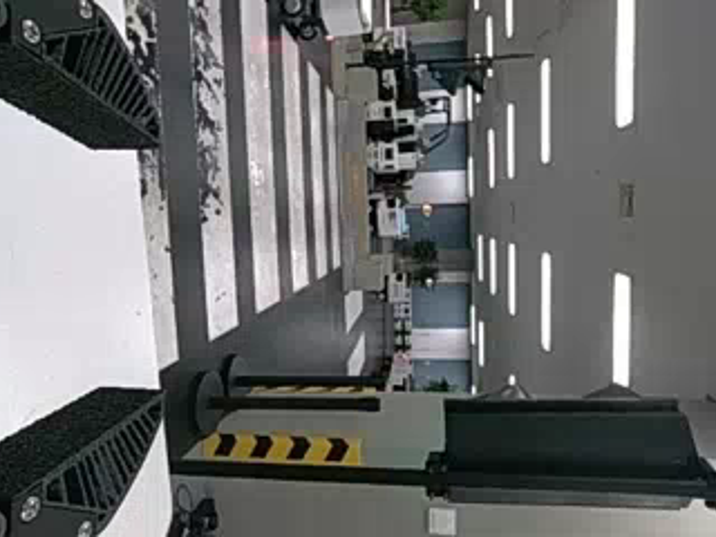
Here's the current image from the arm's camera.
Between the spot at (629, 189) and the spot at (556, 110), how much farther out is the latter (m)? Just the number. 1.98
Which is the more distant of the spot at (603, 108) and the spot at (177, 350)? spot at (603, 108)
closest to cam between the spot at (341, 164) and the spot at (222, 509)? spot at (222, 509)
What is the depth value of the spot at (222, 428) (m)? Just the number. 2.49
